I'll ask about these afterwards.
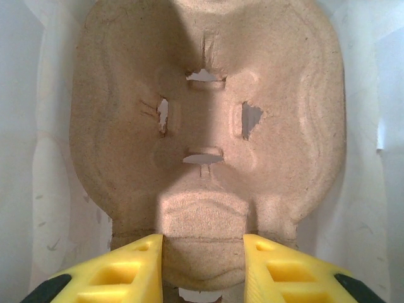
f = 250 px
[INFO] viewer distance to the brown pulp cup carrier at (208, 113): 5.0 inches.
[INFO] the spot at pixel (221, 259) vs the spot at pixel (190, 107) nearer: The spot at pixel (221, 259).
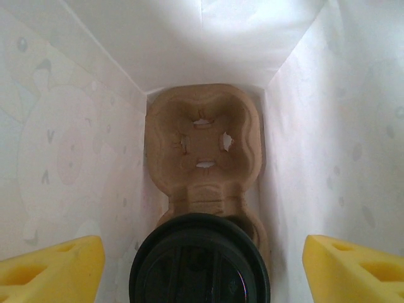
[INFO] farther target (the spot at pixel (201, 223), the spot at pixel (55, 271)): The spot at pixel (201, 223).
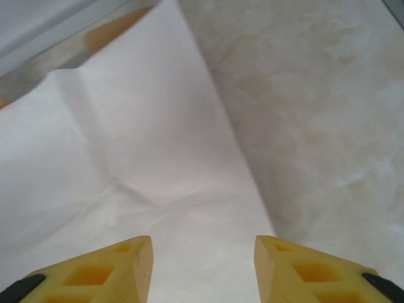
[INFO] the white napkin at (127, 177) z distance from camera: 6.3 inches.
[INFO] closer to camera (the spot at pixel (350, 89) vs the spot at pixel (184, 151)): The spot at pixel (184, 151).
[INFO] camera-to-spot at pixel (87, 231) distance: 6.4 inches.
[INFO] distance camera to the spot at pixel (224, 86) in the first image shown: 5.1 inches.
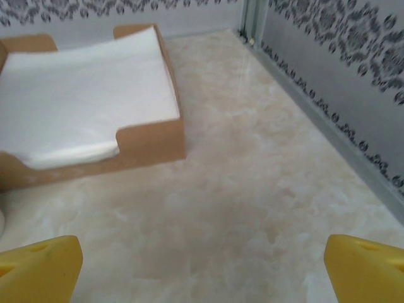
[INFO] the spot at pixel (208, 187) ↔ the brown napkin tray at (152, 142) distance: 2.7 inches.
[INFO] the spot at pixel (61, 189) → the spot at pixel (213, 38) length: 14.1 inches.
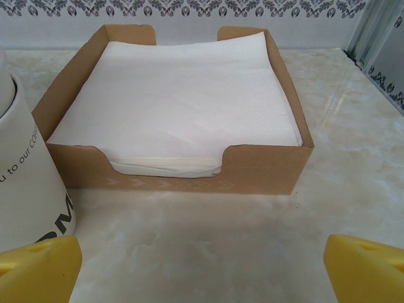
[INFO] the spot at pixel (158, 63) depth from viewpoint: 10.9 inches.
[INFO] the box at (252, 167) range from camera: 7.2 inches.
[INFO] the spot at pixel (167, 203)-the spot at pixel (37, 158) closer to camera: The spot at pixel (37, 158).
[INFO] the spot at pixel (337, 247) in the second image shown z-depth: 3.1 inches.
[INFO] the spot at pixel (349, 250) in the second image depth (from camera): 3.0 inches.
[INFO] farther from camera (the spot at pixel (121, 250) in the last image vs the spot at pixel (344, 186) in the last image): The spot at pixel (344, 186) in the last image.
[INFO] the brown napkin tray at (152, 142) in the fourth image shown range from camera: 9.2 inches.
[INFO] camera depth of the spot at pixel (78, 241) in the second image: 3.3 inches.
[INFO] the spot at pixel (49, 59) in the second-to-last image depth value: 12.5 inches.
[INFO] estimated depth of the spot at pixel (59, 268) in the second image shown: 2.7 inches.
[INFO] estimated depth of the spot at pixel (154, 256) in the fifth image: 6.8 inches.
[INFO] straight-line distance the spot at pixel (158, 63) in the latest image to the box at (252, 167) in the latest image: 6.7 inches.
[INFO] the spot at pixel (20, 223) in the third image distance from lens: 6.9 inches.
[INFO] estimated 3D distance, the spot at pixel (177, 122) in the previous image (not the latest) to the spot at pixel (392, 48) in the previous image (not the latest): 9.6 inches.
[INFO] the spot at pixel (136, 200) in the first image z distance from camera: 3.7 inches.
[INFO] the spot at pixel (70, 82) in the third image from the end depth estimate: 6.9 inches.
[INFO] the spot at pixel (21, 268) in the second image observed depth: 2.8 inches.
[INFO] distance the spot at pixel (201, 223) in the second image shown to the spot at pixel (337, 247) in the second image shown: 3.5 inches.
